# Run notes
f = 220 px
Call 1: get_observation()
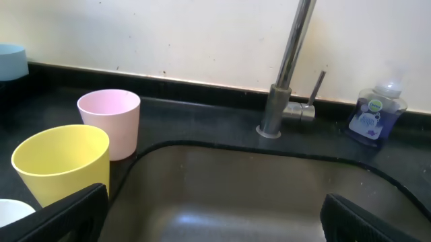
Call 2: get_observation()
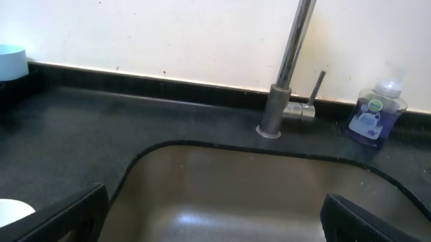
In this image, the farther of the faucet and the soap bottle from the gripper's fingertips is the soap bottle.
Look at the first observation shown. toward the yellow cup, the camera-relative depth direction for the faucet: closer
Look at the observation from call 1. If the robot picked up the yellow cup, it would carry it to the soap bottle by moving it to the right in the frame.
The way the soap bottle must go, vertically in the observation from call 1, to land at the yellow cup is down.
